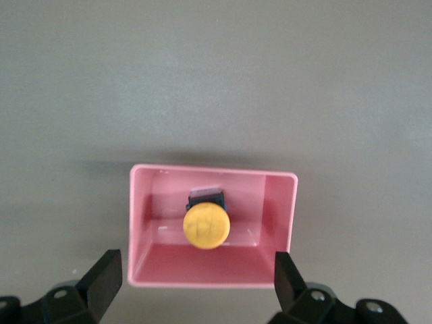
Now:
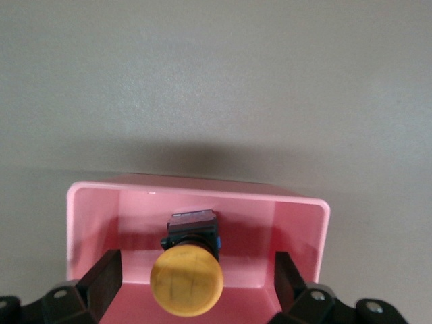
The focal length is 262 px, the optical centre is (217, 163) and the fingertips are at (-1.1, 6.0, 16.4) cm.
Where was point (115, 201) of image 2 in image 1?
[151, 183]
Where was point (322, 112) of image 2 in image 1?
[297, 115]
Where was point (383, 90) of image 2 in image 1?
[342, 97]
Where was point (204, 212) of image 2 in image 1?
[214, 189]
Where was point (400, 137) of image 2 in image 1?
[356, 131]
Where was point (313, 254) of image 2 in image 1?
[288, 214]
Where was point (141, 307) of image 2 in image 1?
[172, 257]
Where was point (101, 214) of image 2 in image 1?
[144, 191]
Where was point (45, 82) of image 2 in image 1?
[99, 99]
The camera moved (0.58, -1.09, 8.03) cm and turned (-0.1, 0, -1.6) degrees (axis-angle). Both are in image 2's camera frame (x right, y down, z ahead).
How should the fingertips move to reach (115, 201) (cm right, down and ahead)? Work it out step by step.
Match in image 1: (151, 183)
Lens distortion: small
With the camera's turn undone = (151, 183) rotated by (0.1, 0, 1.6) degrees = (150, 181)
Shift in x = 150 - 115 = 35 px
Pixels from centre = 150 - 217 = -67 px
Depth = (focal length * move right - pixels from centre * move ahead) / shift = (262 * 0.58 - (-67) * 8.03) / 35 = (151.96 - (-538.01)) / 35 = 689.97 / 35 = 19.7 cm
Right of the camera = (x - centre x) * depth / focal length = (115 - 217) * 19.7 / 262 = -7.7 cm
Down from the camera = (y - centre y) * depth / focal length = (201 - 163) * 19.7 / 262 = 2.9 cm
Offset = (right, down, depth) - fingertips = (-7.7, 2.9, 19.7) - (-1.1, 6.0, 16.4) = (-6.6, -3.1, 3.3) cm
Between the fingers? no
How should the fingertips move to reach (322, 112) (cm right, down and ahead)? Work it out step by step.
Match in image 1: (297, 115)
Lens distortion: small
With the camera's turn undone = (297, 115) rotated by (0.1, 0, 1.6) degrees = (298, 117)
Shift in x = 298 - 322 = -24 px
Pixels from centre = 298 - 217 = 81 px
Depth = (focal length * move right - pixels from centre * move ahead) / shift = (262 * 0.58 - 81 * 8.03) / (-24) = (151.96 - 650.43) / (-24) = -498.47 / (-24) = 20.8 cm
Right of the camera = (x - centre x) * depth / focal length = (322 - 217) * 20.8 / 262 = 8.3 cm
Down from the camera = (y - centre y) * depth / focal length = (112 - 163) * 20.8 / 262 = -4.0 cm
Offset = (right, down, depth) - fingertips = (8.3, -4.0, 20.8) - (-1.1, 6.0, 16.4) = (9.4, -10.0, 4.4) cm
Between the fingers? no
